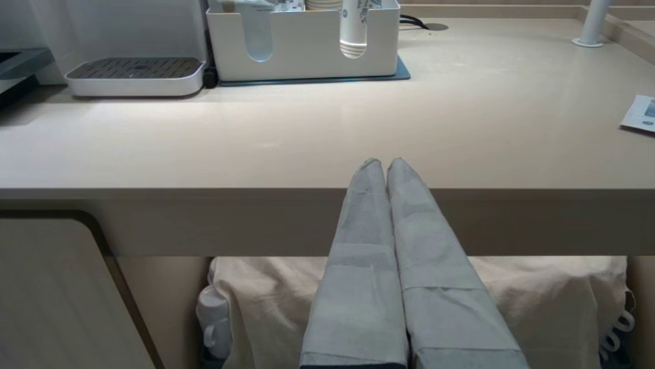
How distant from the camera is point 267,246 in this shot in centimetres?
48.9

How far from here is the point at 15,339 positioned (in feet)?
1.967

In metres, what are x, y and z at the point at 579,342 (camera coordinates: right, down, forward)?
(0.419, 0.262, 0.695)

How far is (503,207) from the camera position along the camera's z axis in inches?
17.49

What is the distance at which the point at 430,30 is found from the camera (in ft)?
2.966

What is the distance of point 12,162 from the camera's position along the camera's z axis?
1.646 feet

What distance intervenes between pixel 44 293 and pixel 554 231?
60.7 centimetres

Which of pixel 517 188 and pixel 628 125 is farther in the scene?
pixel 628 125

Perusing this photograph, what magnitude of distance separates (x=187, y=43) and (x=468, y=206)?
495 millimetres

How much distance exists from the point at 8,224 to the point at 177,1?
0.373 m

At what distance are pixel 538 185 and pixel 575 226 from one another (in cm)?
7.2

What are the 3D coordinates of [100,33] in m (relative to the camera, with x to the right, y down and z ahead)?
(-0.342, -0.227, 0.676)

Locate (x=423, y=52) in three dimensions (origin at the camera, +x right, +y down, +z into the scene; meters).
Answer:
(0.174, -0.238, 0.791)

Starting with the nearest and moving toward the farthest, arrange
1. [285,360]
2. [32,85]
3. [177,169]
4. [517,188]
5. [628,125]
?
1. [517,188]
2. [177,169]
3. [628,125]
4. [32,85]
5. [285,360]

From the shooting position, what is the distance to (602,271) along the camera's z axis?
70.0 centimetres

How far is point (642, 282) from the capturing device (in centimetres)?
72.9

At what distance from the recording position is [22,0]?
1.990 ft

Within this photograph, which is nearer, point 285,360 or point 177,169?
point 177,169

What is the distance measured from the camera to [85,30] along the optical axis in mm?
670

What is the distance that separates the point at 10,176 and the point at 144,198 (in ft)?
0.503

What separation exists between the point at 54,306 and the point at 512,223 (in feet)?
1.852

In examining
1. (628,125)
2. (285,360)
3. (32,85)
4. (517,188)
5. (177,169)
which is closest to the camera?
(517,188)

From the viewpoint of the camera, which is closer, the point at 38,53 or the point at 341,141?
the point at 341,141
